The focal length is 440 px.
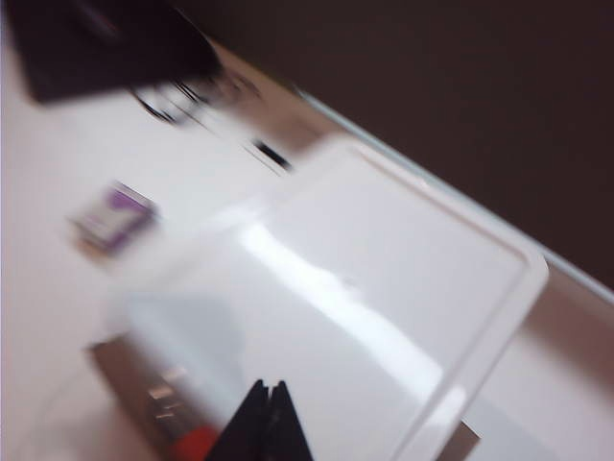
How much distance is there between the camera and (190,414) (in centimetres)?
16.4

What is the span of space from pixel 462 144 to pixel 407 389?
425mm

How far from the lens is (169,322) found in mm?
175

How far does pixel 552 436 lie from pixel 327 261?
352mm

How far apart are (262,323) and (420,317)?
69 millimetres

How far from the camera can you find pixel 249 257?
0.20m

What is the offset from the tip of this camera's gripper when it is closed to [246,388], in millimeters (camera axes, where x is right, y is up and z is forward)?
(-16, -22, 67)

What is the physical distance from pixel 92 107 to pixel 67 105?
0.03 m

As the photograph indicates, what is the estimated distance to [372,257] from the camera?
0.21 metres

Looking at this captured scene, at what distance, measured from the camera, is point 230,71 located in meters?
0.74

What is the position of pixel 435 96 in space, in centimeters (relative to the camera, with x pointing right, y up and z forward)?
(14.6, 15.8, 52.1)

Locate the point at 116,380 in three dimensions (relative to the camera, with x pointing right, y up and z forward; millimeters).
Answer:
(-140, -108, 313)

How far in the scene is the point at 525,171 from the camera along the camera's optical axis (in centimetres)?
49.6

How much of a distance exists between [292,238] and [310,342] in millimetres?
53

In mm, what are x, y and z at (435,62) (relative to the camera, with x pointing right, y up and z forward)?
(138, 188, 495)

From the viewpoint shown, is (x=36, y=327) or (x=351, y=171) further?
(x=36, y=327)

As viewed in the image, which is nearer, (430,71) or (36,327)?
(36,327)

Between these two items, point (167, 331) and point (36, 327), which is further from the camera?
point (36, 327)

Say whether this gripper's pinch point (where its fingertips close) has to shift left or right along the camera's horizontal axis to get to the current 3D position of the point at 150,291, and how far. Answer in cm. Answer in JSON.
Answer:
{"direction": "left", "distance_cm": 5.8}

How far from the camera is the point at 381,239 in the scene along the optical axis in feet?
0.71

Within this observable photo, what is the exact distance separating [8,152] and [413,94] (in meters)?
0.52

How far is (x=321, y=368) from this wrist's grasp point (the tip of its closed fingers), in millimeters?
78

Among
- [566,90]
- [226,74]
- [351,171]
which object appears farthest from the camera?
[226,74]

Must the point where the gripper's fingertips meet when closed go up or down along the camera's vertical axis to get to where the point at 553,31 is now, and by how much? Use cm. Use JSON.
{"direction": "up", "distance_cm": 21.5}

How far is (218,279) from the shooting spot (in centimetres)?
19.0

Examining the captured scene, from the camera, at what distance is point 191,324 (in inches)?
6.91

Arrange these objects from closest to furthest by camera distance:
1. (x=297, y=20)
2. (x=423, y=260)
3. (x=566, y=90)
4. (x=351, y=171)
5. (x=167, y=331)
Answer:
(x=167, y=331), (x=423, y=260), (x=351, y=171), (x=566, y=90), (x=297, y=20)
